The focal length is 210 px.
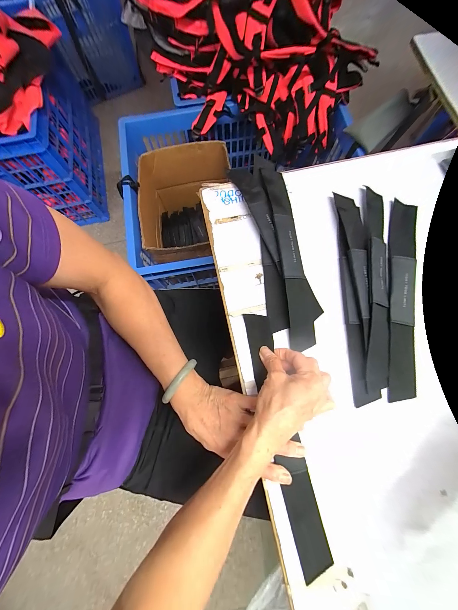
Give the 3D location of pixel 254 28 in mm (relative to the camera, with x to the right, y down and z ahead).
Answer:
(76, -829, 636)

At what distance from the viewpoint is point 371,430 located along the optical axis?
279 mm

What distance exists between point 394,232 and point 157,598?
1.657 feet

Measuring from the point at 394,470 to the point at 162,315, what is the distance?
359 mm

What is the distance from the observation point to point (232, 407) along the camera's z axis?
0.928ft

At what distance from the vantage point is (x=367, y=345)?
291 millimetres

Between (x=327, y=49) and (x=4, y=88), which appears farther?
(x=4, y=88)

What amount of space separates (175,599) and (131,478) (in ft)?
0.618

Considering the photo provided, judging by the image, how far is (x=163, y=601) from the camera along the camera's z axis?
17.0cm

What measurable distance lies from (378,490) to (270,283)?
0.969 feet

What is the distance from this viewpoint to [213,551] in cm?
18.9

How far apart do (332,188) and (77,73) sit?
68.84 inches

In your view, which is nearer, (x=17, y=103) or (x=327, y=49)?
(x=327, y=49)

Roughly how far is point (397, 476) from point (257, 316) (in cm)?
26.3

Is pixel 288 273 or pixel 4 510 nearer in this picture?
pixel 4 510

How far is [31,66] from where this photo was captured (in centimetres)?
79.8

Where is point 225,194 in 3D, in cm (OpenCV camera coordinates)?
(-0.6, -19.3, 37.0)

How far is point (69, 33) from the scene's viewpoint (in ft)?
3.572

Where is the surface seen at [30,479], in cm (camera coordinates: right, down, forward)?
(-12.8, 11.2, 13.7)

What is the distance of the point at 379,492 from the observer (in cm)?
26.2

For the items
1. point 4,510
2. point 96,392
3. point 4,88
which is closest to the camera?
point 4,510

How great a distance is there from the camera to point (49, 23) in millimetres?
853

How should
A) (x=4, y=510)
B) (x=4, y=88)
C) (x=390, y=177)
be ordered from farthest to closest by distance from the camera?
(x=4, y=88) > (x=390, y=177) > (x=4, y=510)
